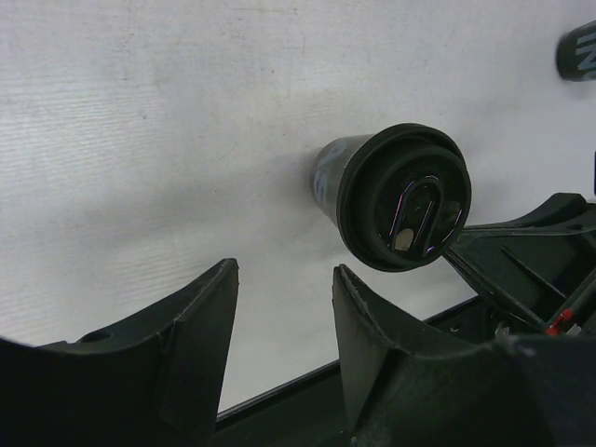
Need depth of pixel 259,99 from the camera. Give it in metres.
0.289 metres

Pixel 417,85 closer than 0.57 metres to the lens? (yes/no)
Yes

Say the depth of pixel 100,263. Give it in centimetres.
25.0 centimetres

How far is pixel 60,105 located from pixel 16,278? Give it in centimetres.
11.3 centimetres

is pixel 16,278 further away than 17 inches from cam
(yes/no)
No

